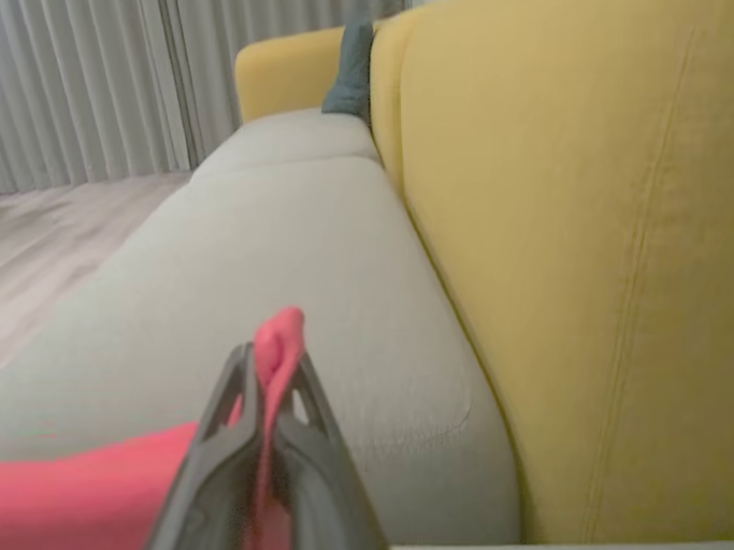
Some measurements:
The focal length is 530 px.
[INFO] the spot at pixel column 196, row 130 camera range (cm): 345.8
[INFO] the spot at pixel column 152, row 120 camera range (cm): 340.0
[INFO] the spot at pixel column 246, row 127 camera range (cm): 226.3
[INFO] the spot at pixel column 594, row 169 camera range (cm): 35.3
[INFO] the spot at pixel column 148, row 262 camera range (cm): 77.8
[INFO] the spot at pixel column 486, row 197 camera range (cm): 57.7
